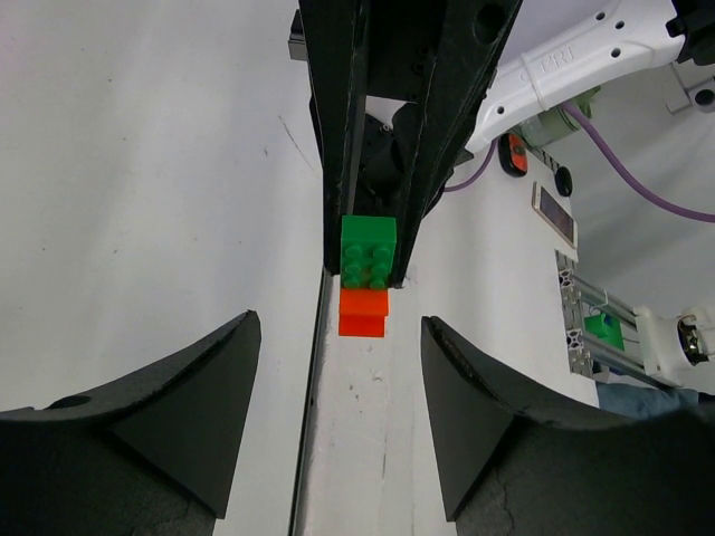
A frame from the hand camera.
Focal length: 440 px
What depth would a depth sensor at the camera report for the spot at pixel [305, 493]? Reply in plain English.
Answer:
From the viewpoint of this photo, the spot at pixel [305, 493] is 0.388 meters away.
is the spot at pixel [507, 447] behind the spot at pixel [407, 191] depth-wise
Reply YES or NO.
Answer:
NO
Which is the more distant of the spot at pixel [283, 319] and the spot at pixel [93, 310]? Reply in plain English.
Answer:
In terms of distance to the camera, between the spot at pixel [283, 319] and the spot at pixel [93, 310] the larger belongs to the spot at pixel [283, 319].
